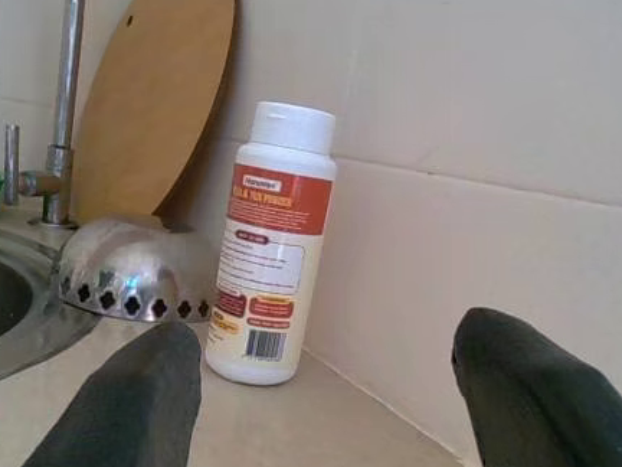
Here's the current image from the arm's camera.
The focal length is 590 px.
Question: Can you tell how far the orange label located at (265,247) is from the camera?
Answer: It's roughly 28.0 cm from the lens.

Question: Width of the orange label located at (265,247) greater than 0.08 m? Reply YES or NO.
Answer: NO.

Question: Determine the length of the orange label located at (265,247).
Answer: Somewhere around 9.3 cm.

